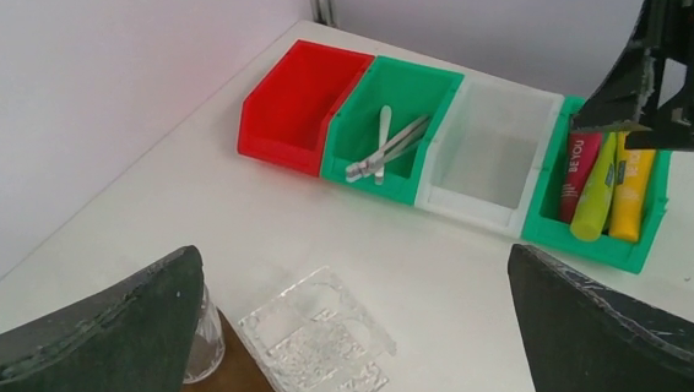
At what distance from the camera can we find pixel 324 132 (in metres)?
0.626

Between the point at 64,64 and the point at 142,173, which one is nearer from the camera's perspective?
the point at 64,64

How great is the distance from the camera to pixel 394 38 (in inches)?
35.46

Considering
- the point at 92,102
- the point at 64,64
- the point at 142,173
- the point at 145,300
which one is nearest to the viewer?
the point at 145,300

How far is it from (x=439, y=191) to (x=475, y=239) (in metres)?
0.068

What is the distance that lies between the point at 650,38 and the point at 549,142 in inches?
8.52

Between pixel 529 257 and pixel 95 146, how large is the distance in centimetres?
64.5

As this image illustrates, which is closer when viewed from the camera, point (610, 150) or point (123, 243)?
point (610, 150)

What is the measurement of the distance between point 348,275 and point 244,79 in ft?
1.291

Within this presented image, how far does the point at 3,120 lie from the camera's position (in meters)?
0.556

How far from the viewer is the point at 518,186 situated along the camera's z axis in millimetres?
628

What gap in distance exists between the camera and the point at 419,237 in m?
0.600

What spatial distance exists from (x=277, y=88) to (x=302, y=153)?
123 millimetres

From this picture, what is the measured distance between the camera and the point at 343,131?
0.645 metres

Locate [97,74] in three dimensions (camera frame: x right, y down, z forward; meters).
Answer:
(-0.294, -0.144, 0.627)

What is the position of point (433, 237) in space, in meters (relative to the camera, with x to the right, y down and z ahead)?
(0.099, 0.047, 0.599)

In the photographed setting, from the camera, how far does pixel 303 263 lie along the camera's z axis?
59.3 cm

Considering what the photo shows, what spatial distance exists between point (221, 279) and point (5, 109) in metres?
0.285

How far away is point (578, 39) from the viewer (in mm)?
718

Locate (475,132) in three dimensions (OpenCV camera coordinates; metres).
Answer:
(0.170, -0.084, 0.693)

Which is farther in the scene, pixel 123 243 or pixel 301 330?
pixel 123 243

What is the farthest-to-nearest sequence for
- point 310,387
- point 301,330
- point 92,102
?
1. point 92,102
2. point 301,330
3. point 310,387

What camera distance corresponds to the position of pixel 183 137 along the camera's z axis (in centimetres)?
74.8
